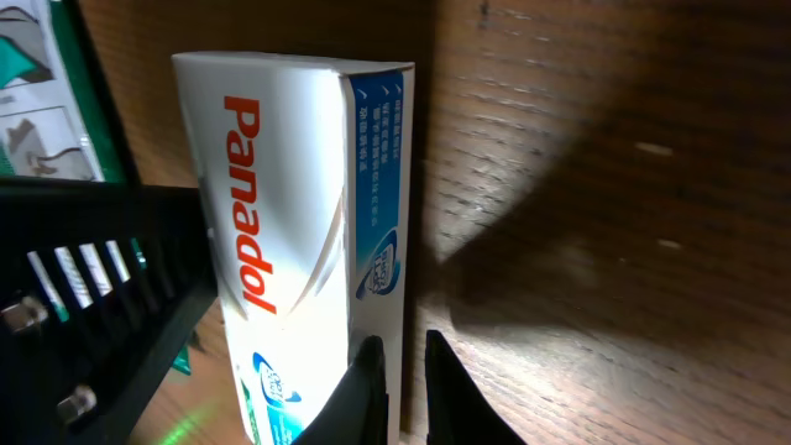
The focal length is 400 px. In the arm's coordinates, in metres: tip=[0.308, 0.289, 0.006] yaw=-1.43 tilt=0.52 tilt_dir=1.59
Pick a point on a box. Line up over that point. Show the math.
Box: at (298, 121)
Spot straight below the gripper: (422, 330)
Gap right in the picture ≈ -0.012 m
Gap up in the picture ≈ 0.057 m
Picture right, in the arm's axes = (cos(yaw), sin(yaw)) = (cos(-1.43), sin(-1.43)) = (0.140, -0.990)
Picture up, in the arm's axes = (-sin(yaw), cos(yaw)) = (0.990, 0.140)
Move = gap right * picture right + gap up * picture up = -0.012 * (0.140, -0.990) + 0.057 * (0.990, 0.140) = (0.055, 0.020) m
Goal = tip + move = (0.308, 0.289) + (0.055, 0.020) = (0.363, 0.309) m
Distance to move = sqrt(0.055^2 + 0.020^2) = 0.059 m
Lined up before the move (within 0.02 m)? 0.059 >= 0.02, so no
